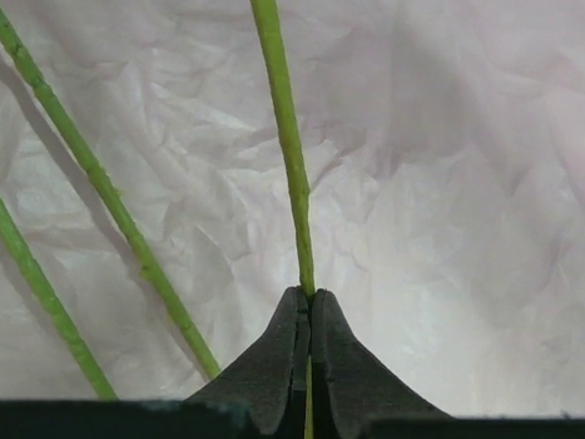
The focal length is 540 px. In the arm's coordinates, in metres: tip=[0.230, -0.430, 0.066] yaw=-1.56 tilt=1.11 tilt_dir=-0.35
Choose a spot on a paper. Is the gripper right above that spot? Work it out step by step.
Paper: at (465, 72)
Going straight down, the gripper lands at: (221, 298)
Gap right in the image ≈ 0.121 m
Gap up in the image ≈ 0.111 m
Image right, in the arm's axes = (cos(yaw), sin(yaw)) = (cos(-1.56), sin(-1.56)) = (0.011, -1.000)
Image up, in the arm's axes = (-sin(yaw), cos(yaw)) = (1.000, 0.011)
Move = gap right · image right + gap up · image up = 0.121 · (0.011, -1.000) + 0.111 · (1.000, 0.011) = (0.112, -0.120) m
Goal = tip + move = (0.230, -0.430) + (0.112, -0.120) = (0.342, -0.550) m
Length of the move = √(0.112² + (-0.120)²) = 0.164 m
Lined up (within 0.02 m)? 0.164 ≥ 0.02, so no
